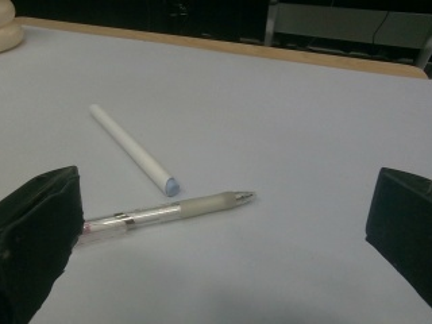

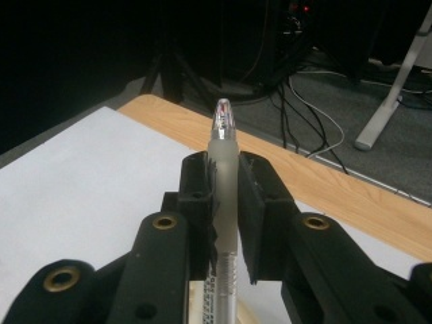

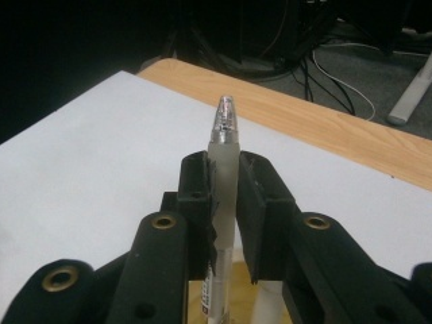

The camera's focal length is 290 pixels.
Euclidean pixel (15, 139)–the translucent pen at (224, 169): 0.38 meters.
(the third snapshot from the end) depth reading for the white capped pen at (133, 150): 0.24 meters.
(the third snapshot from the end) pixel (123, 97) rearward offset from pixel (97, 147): 0.07 meters.
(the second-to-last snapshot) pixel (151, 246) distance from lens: 0.06 meters.
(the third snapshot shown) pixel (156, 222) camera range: 0.07 meters.
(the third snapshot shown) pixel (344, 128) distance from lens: 0.37 meters.
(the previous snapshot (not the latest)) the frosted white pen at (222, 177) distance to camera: 0.09 meters.
